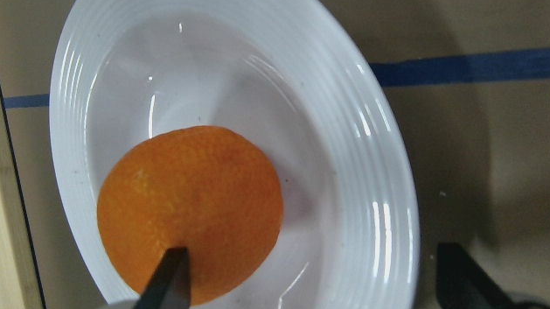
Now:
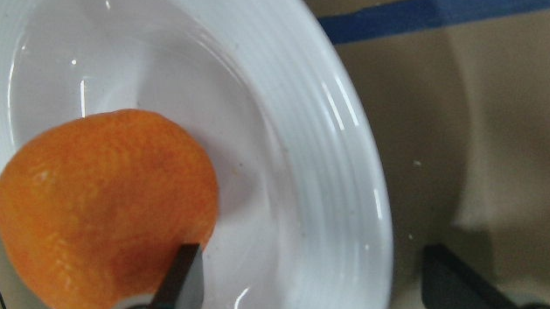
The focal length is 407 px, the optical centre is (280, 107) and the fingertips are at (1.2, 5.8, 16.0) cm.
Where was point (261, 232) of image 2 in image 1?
[306, 240]
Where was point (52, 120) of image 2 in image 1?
[121, 126]
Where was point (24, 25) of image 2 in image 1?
[111, 45]
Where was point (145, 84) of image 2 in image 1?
[208, 103]
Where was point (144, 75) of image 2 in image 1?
[208, 96]
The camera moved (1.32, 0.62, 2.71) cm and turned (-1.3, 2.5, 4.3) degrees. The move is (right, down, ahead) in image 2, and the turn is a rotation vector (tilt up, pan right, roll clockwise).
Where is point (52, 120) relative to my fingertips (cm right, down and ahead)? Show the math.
In image 1: (121, 126)
Lens distortion: small
Without the rotation = (121, 126) rotated by (1.3, -2.5, -4.3) degrees = (102, 130)
Shift in x = 102 − 52 = 50 px
Pixels from centre = 102 − 280 = -178 px
Depth = (focal length × move right − pixels from centre × move ahead) ÷ shift = (407 × 1.32 − (-178) × 2.71) ÷ 50 = (537.24 − (-482.38)) ÷ 50 = 1019.62 ÷ 50 = 20.4 cm
Right of the camera = (x − centre x) × depth ÷ focal length = (52 − 280) × 20.4 ÷ 407 = -11.4 cm
Down from the camera = (y − centre y) × depth ÷ focal length = (120 − 107) × 20.4 ÷ 407 = 0.7 cm
From the fingertips = (right, down, depth) − fingertips = (-11.4, 0.7, 20.4) − (1.2, 5.8, 16.0) = (-12.6, -5.1, 4.4) cm
Between the fingers? no
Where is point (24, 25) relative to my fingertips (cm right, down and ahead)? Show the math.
In image 1: (111, 45)
Lens distortion: small
Without the rotation = (111, 45) rotated by (1.3, -2.5, -4.3) degrees = (85, 48)
Shift in x = 85 − 24 = 61 px
Pixels from centre = 85 − 280 = -195 px
Depth = (focal length × move right − pixels from centre × move ahead) ÷ shift = (407 × 1.32 − (-195) × 2.71) ÷ 61 = (537.24 − (-528.45)) ÷ 61 = 1065.69 ÷ 61 = 17.5 cm
Right of the camera = (x − centre x) × depth ÷ focal length = (24 − 280) × 17.5 ÷ 407 = -11.0 cm
Down from the camera = (y − centre y) × depth ÷ focal length = (25 − 107) × 17.5 ÷ 407 = -3.5 cm
From the fingertips = (right, down, depth) − fingertips = (-11.0, -3.5, 17.5) − (1.2, 5.8, 16.0) = (-12.2, -9.3, 1.5) cm
Between the fingers? no
